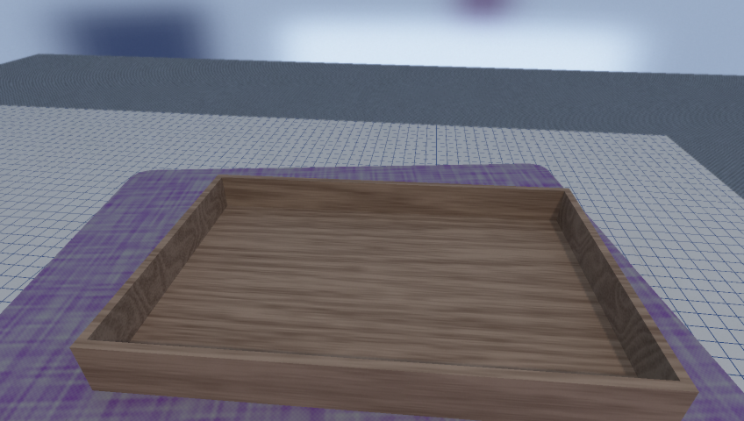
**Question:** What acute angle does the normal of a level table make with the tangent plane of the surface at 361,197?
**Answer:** 0 deg

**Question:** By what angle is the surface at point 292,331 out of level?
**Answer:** 0 deg

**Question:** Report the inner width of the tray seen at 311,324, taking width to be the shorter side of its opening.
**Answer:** 0.156m

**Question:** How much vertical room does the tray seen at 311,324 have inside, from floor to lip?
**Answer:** 0.025m

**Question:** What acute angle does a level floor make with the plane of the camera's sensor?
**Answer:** 58 deg

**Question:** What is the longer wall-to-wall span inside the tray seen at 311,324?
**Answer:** 0.249m

